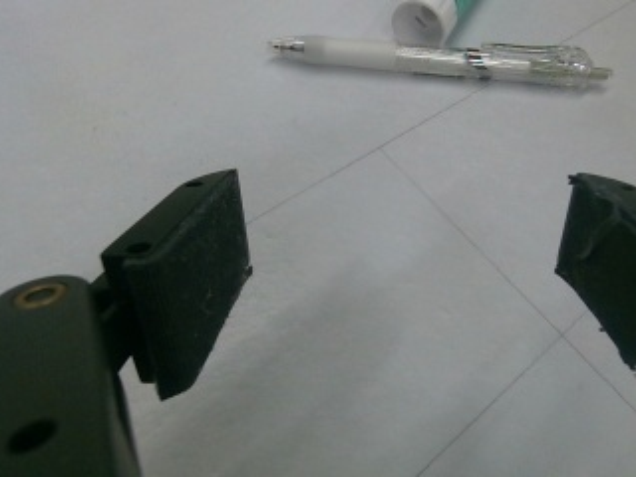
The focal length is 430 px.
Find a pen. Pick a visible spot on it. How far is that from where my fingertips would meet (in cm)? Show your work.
Where the fingertips would meet: at (394, 219), depth: about 10.8 cm
Pen: at (547, 64), depth: about 18.8 cm
Ahead = object depth - fingertip depth = 18.8 - 10.8 = 8.0 cm
Right of the fingertips: about 7.0 cm
Down from the fingertips: about -7.2 cm
Total distance = sqrt(ahead^2 + right^2 + down^2) = sqrt(8.0^2 + 7.0^2 + (-7.2)^2) = 12.8 cm
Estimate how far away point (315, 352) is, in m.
0.128
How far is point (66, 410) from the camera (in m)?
0.049
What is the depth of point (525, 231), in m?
0.154
